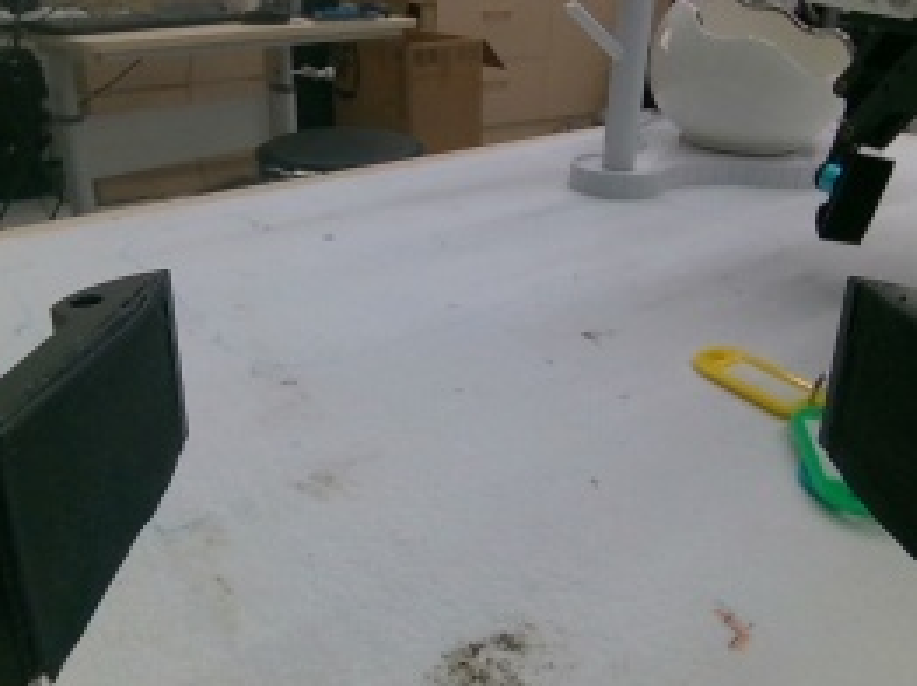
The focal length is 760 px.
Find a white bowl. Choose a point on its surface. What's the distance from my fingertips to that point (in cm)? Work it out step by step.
Where the fingertips would meet: at (492, 323), depth ≈ 11.4 cm
White bowl: at (743, 68), depth ≈ 47.0 cm
Ahead = object depth - fingertip depth = 47.0 - 11.4 = 35.6 cm
Right of the fingertips ≈ 18.7 cm
Down from the fingertips ≈ -13.5 cm
Straight-line distance = √(ahead² + right² + down²) = √(35.6² + 18.7² + (-13.5)²) = 42.4 cm
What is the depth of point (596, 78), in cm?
291.8
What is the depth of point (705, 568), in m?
0.184
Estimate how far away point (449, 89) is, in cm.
210.2
